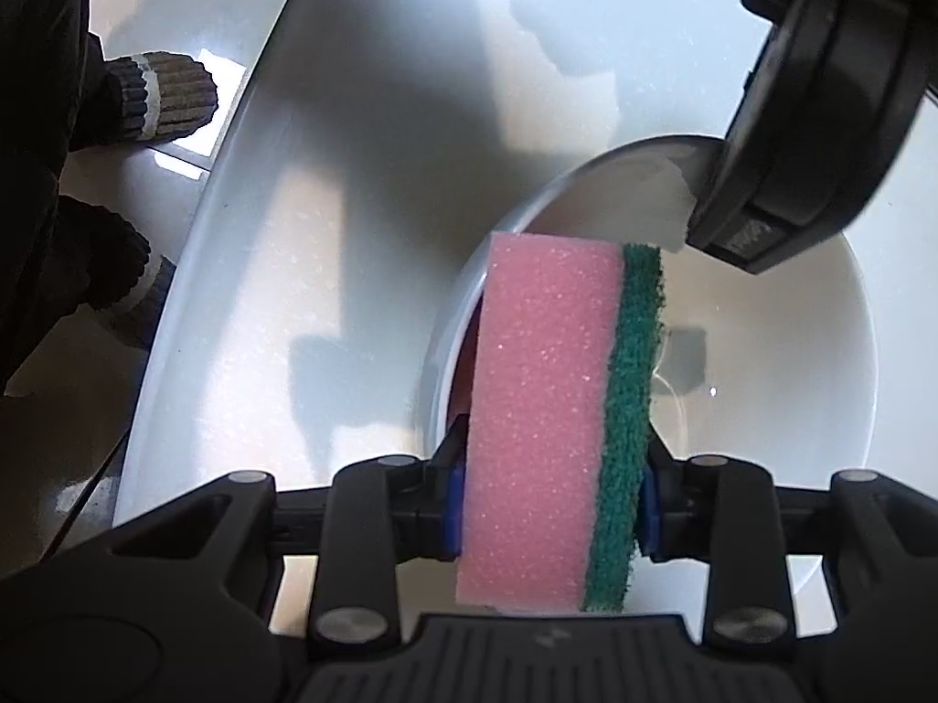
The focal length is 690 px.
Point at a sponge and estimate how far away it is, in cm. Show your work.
Location: (563, 418)
Endpoints: (470, 417), (650, 435)
Size in pixels = sqrt((650 - 470)^2 + (435 - 417)^2) = 181 px
True size: about 2.8 cm
Depth = focal length * true size / size in pixels = 690 * 2.8 / 181 = 10.7 cm
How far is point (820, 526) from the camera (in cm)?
8.7
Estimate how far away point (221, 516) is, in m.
0.078
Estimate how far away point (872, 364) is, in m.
0.224
